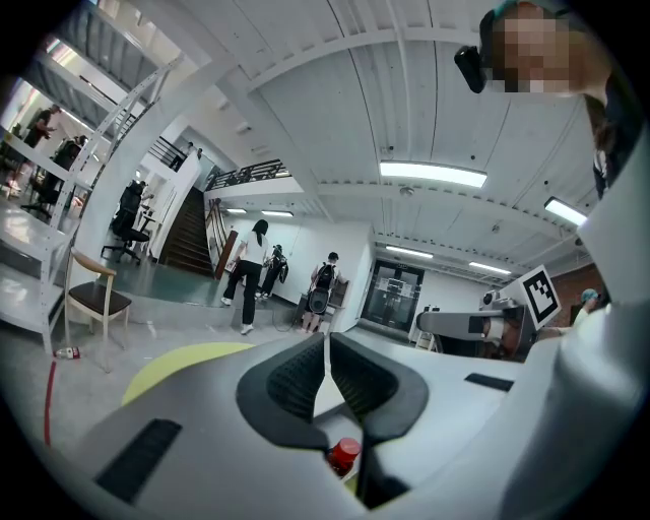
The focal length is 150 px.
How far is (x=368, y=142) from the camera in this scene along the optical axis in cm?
168.0

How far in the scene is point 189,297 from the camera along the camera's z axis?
154.2 centimetres

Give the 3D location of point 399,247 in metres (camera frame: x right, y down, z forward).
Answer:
(1.880, -0.298, 3.622)

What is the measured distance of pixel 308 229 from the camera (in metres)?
4.154

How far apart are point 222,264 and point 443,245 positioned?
553.8 cm

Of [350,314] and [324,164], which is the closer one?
[324,164]

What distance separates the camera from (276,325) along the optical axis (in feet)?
9.032

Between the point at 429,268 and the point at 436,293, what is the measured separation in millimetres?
864

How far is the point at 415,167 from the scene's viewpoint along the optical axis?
4.457 feet

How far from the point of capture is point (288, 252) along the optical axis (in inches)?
162.94

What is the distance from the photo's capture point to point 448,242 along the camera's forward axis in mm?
3220

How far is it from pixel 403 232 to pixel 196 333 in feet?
14.548

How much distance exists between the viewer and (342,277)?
138.21 inches

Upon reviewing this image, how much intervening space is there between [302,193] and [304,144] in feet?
3.503

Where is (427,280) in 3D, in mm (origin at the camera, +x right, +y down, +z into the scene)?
(3476, 737, 4634)

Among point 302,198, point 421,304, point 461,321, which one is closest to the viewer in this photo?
point 461,321

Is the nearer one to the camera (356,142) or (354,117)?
(354,117)

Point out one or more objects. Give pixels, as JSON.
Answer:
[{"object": "red cap", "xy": [343, 453]}]
